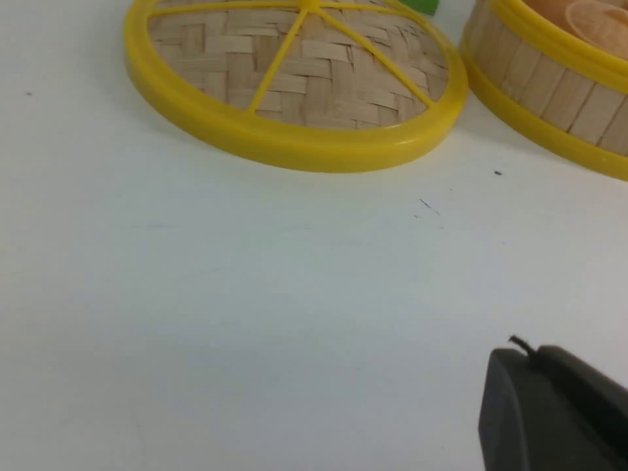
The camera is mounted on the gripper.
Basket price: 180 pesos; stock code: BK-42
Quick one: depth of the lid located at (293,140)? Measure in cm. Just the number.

31.0

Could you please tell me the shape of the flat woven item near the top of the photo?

It is round, like a disc.

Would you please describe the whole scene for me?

A round woven item with a yellow rim and yellow spokes lies on a pale, mostly bare surface. To its right is part of a container with slatted sides and yellow bands, holding something orange-brown, and a bit of green shows at the top edge. A dark gripper part is visible in the lower right corner.

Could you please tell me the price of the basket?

180 pesos

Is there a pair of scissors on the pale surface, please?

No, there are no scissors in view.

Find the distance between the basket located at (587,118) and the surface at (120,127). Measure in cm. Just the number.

27.1

